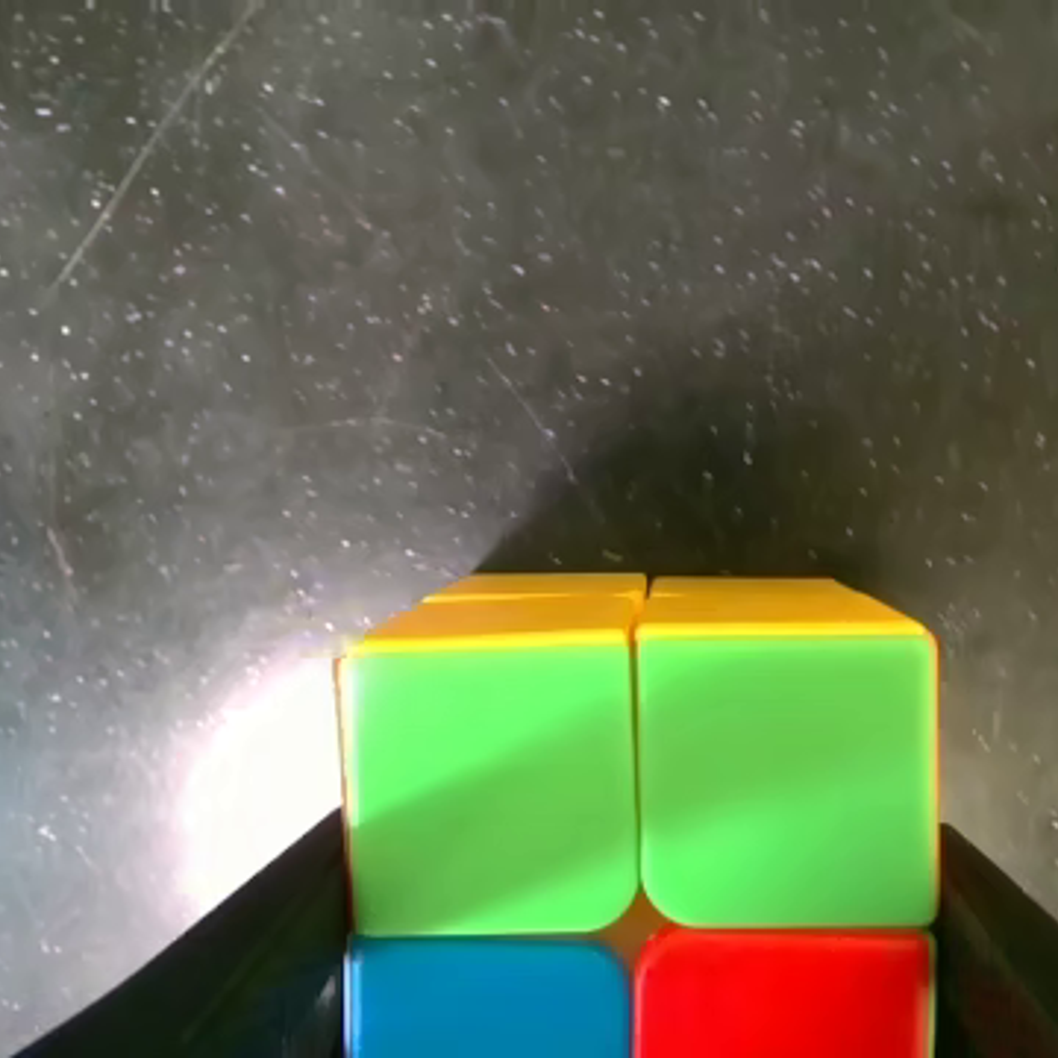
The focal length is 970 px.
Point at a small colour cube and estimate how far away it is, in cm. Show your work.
Location: (448, 997)
Endpoints: (348, 997), (627, 997)
Size in pixels = 627 − 348 = 279 px
True size ≈ 2.4 cm
Depth = focal length × true size ÷ size in pixels = 970 × 2.4 ÷ 279 = 8.3 cm
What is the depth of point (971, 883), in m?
0.086
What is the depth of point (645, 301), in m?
0.128
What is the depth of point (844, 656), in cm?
8.2
